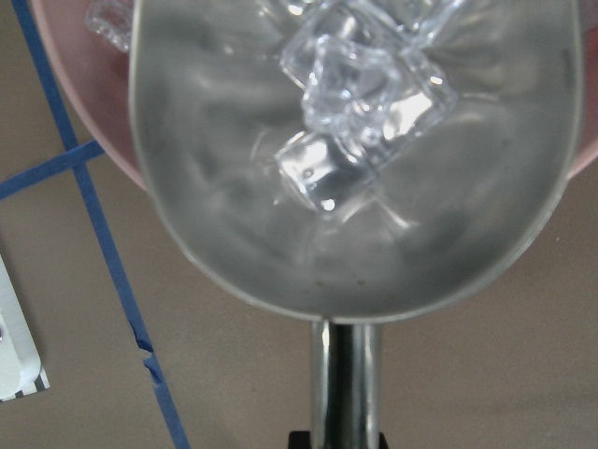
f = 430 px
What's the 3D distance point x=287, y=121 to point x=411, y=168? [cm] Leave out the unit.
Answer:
3.5
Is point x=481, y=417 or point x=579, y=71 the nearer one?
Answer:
point x=579, y=71
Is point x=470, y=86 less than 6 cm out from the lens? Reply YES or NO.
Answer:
NO
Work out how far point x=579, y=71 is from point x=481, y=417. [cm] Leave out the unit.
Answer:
18.7
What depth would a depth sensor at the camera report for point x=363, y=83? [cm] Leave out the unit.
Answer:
11.0
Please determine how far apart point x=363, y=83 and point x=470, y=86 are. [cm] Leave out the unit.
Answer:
2.6
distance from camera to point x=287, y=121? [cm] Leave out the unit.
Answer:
11.5
